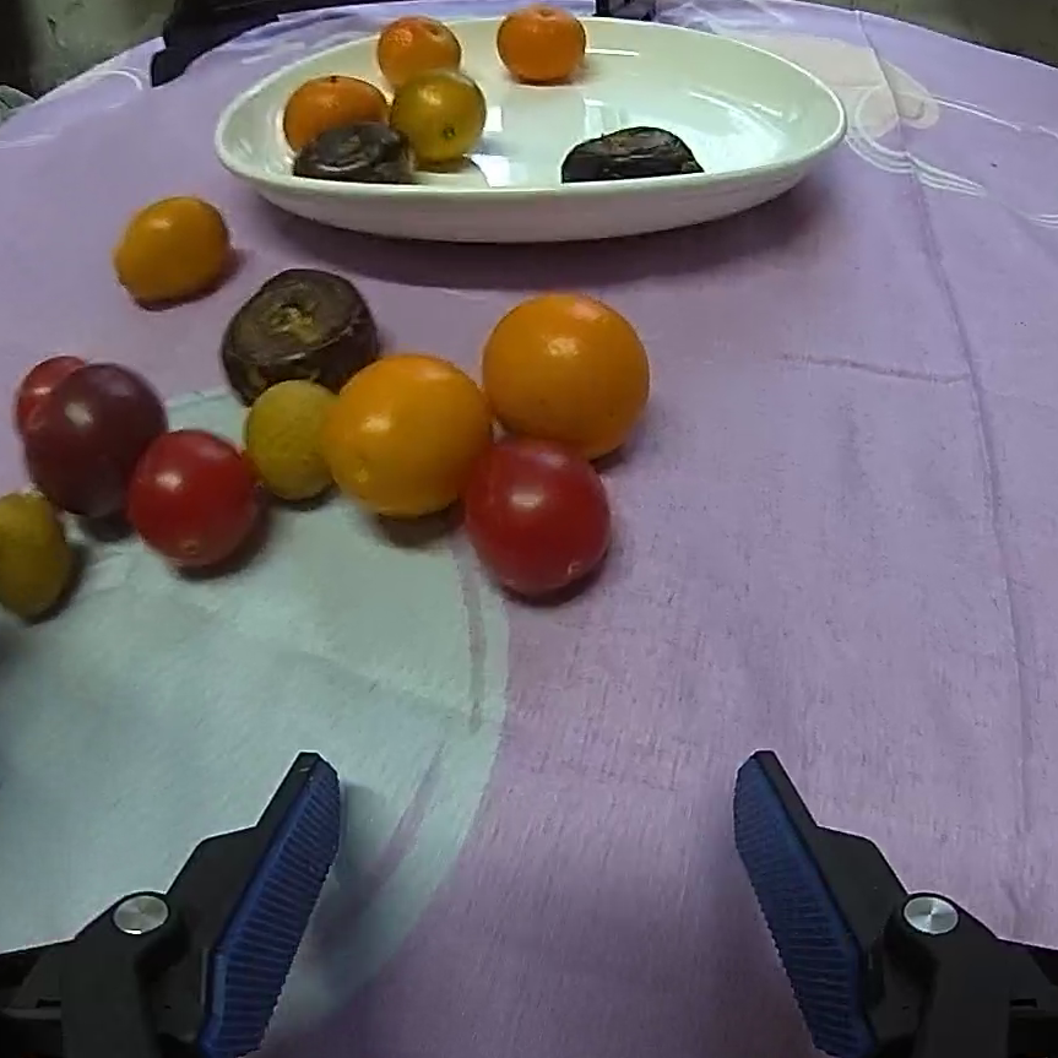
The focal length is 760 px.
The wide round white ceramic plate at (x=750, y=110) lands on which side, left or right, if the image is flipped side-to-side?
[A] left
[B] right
A
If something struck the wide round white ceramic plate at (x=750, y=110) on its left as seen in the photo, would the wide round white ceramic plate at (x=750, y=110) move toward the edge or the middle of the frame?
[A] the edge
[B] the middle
A
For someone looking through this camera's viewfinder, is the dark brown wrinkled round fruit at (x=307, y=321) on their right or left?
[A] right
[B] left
B
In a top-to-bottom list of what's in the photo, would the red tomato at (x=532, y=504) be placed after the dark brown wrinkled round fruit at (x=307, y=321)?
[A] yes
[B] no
A
